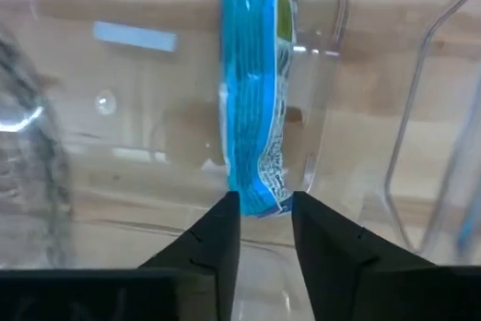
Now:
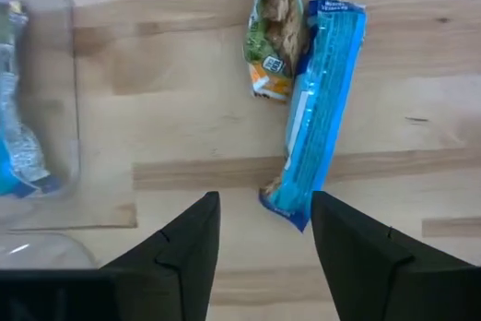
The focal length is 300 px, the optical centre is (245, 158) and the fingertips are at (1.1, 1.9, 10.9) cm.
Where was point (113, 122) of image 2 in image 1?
[360, 144]
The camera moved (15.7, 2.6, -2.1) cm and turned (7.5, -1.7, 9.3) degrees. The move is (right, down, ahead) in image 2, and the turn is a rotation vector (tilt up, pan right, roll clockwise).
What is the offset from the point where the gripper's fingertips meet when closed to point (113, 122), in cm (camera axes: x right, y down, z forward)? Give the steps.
Match in image 1: (360, 144)
Lens distortion: small
With the camera's turn undone = (360, 144) rotated by (-7.5, 1.7, -9.3) degrees = (369, 164)
Disparity in x = 369 − 113 = 256 px
Pixels from centre = 369 − 245 = 124 px
Depth = (focal length × move right − pixels from centre × move ahead) / disparity = (300 × 15.7 − 124 × (-2.1)) / 256 = (4710 − (-260.4)) / 256 = 4970.4 / 256 = 19.4 cm
Right of the camera = (x − centre x) × depth / focal length = (113 − 245) × 19.4 / 300 = -8.5 cm
Down from the camera = (y − centre y) × depth / focal length = (122 − 158) × 19.4 / 300 = -2.3 cm
Offset = (right, down, depth) − fingertips = (-8.5, -2.3, 19.4) − (1.1, 1.9, 10.9) = (-9.6, -4.2, 8.5) cm
Between the fingers? no
